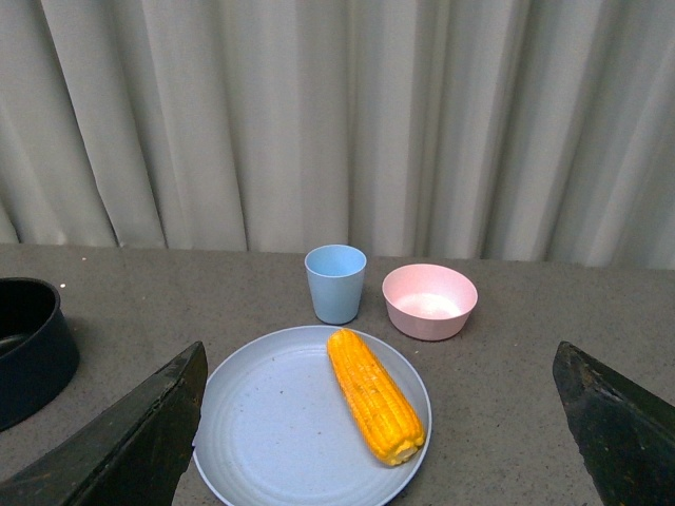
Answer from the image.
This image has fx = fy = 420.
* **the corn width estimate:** 1.9 inches
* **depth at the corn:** 15.1 inches
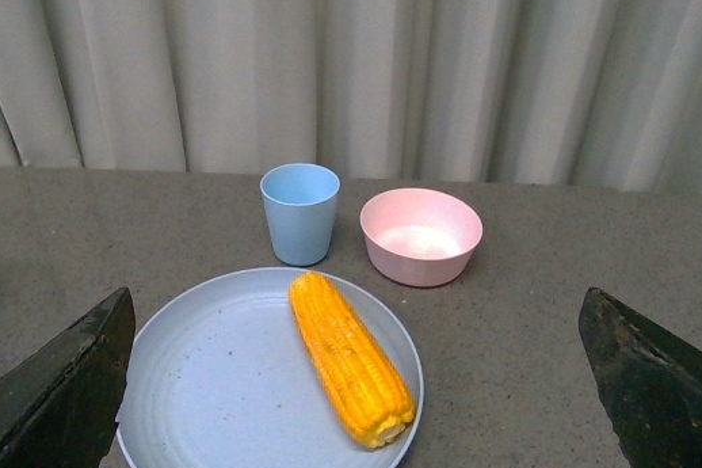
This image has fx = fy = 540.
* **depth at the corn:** 15.1 inches
